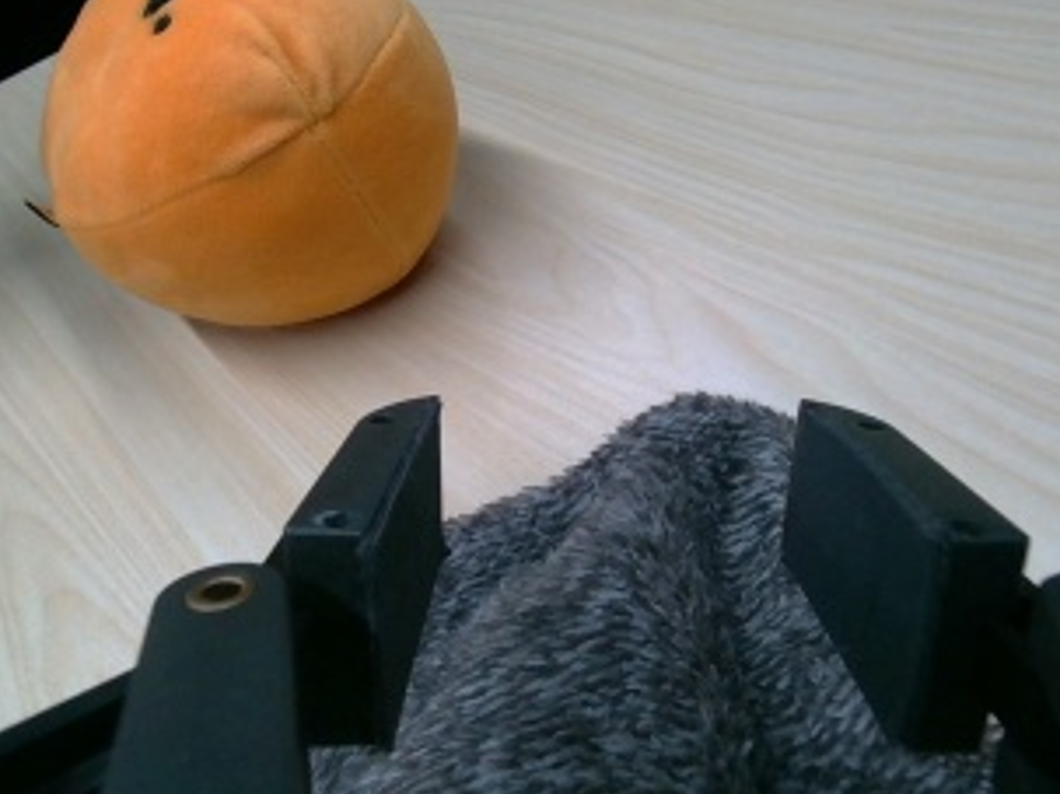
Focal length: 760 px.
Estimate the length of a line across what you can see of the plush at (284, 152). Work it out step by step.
True size ~ 11.5 cm
Edge pixels: (43, 152), (456, 152)
Size in the image = 456 - 43 = 413 px
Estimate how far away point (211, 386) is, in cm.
25.1
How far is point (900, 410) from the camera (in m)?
0.186
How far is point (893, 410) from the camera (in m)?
0.187
